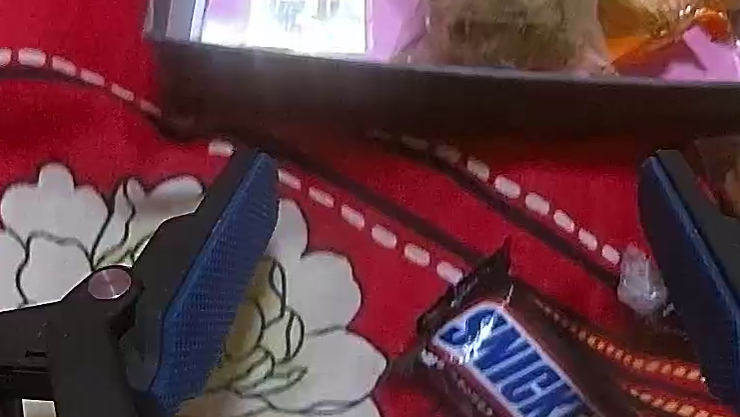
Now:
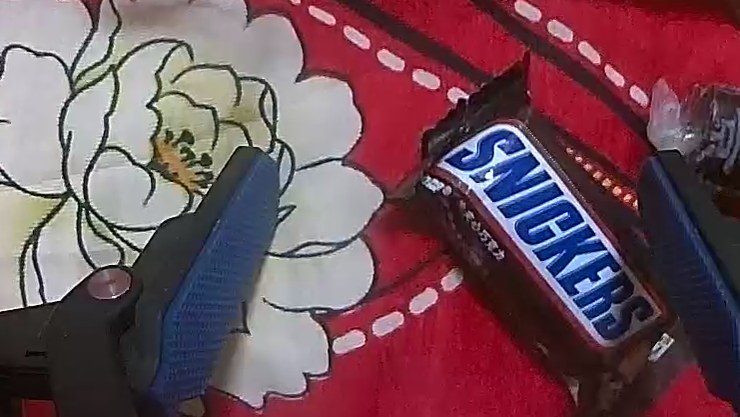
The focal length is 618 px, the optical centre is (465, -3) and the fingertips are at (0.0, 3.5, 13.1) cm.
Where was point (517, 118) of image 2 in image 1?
[500, 297]
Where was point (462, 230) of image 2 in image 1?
[455, 393]
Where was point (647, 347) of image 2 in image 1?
out of view
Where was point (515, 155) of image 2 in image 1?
[499, 330]
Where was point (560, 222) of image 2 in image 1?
[540, 382]
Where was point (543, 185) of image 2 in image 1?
[524, 353]
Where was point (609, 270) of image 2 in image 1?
out of view
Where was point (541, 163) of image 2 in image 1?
[522, 334]
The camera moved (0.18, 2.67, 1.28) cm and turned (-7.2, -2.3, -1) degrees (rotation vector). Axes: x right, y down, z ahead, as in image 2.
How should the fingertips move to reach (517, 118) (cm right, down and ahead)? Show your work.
In image 1: (500, 297)
Lens distortion: too large to triangulate
Depth ≈ 12.0 cm
Right of the camera = (x - centre x) · depth / focal length = (517 - 465) · 12.0 / 618 = 1.0 cm
Down from the camera = (y - centre y) · depth / focal length = (118 - (-3)) · 12.0 / 618 = 2.3 cm
Offset = (right, down, depth) - fingertips = (1.0, 2.3, 12.0) - (0.0, 3.5, 13.1) = (1.0, -1.2, -1.1) cm
Between the fingers? maybe
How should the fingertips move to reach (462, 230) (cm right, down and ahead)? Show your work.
In image 1: (455, 393)
Lens distortion: too large to triangulate
Depth ≈ 11.2 cm
Right of the camera ≈ 0.0 cm
Down from the camera ≈ 4.4 cm
Offset = (right, down, depth) - fingertips = (0.0, 4.4, 11.2) - (0.0, 3.5, 13.1) = (0.0, 0.9, -1.9) cm
Between the fingers? yes
